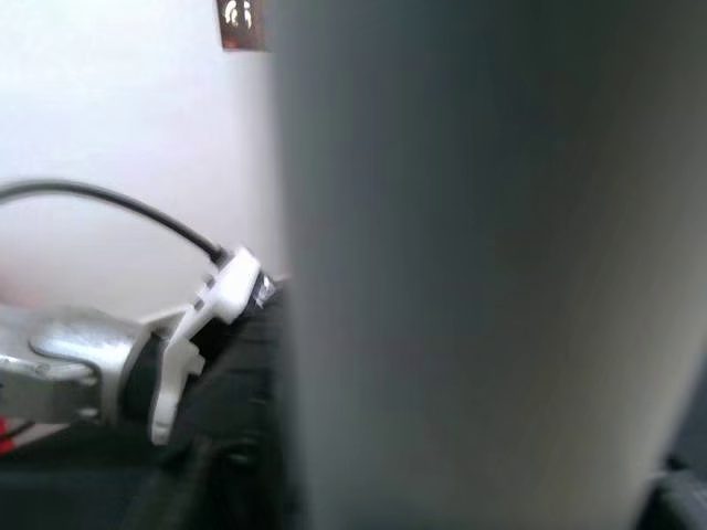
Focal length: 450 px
> What depth does the camera see the point at <362, 409> at? A rough figure will do.
Somewhere near 6 centimetres.
> please estimate depth for the point at <371, 444>
A rough figure will do.
Around 6 centimetres.
> So is the point at <607, 205> further from the camera than 2 centimetres, would you say?
Yes
> For this image, determine the depth of the point at <129, 358>. A rough figure will do.
Depth: 23 centimetres.
> Report the depth value at the point at <521, 491>. A rough figure will do.
About 6 centimetres.
